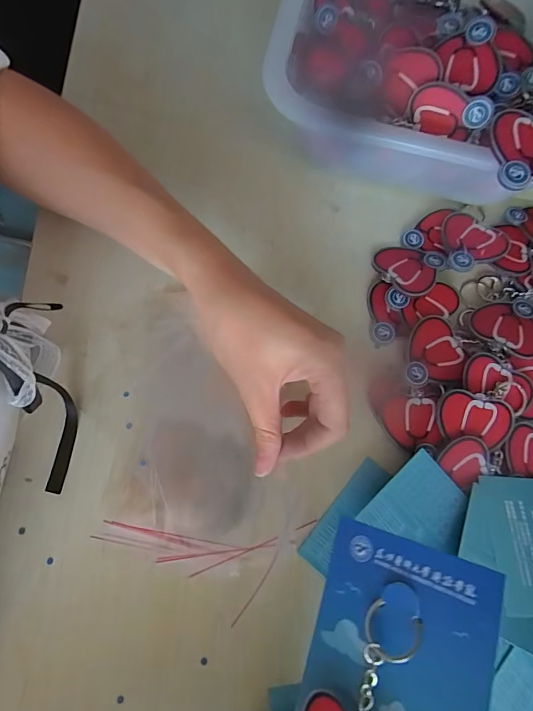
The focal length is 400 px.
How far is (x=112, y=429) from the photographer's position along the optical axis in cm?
28.0

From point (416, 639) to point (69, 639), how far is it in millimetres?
203

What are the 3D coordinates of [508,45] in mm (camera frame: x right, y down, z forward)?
(169, -216, 282)

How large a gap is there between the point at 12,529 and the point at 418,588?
245 millimetres

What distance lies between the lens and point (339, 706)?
0.181 metres

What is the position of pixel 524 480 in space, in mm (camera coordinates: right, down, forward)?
(176, 85, 274)

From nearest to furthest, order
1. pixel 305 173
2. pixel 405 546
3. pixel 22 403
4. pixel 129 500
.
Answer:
pixel 405 546
pixel 22 403
pixel 129 500
pixel 305 173

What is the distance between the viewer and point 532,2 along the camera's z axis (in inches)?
18.39

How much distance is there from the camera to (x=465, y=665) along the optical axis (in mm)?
162

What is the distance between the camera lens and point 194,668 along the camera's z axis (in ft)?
0.800

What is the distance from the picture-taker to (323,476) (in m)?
0.280

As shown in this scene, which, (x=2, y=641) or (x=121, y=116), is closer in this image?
(x=2, y=641)

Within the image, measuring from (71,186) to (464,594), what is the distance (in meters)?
0.306

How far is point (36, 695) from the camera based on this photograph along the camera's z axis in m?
0.235

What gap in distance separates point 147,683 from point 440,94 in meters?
0.412

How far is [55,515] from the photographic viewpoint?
263mm

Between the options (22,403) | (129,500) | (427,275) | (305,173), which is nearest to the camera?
(22,403)

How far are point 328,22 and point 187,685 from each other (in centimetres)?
45.0

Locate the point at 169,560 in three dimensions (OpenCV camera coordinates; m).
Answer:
(-0.062, 0.131, 0.259)

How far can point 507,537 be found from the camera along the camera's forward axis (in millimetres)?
257

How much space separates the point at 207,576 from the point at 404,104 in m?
0.343

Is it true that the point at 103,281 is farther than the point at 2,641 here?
Yes
